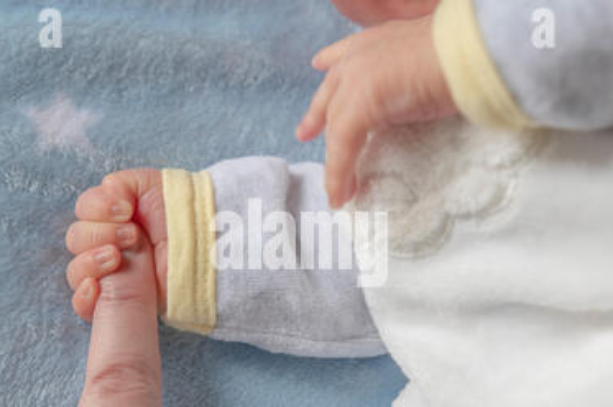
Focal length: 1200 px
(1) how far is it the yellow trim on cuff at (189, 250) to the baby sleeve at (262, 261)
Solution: 0.017 metres
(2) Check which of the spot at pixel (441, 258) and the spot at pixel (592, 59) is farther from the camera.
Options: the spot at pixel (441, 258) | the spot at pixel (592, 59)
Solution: the spot at pixel (441, 258)
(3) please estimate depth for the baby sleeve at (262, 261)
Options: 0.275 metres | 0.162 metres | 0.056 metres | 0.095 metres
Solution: 0.275 metres
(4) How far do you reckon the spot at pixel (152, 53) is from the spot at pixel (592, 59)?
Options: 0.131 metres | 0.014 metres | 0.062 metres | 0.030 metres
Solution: 0.131 metres
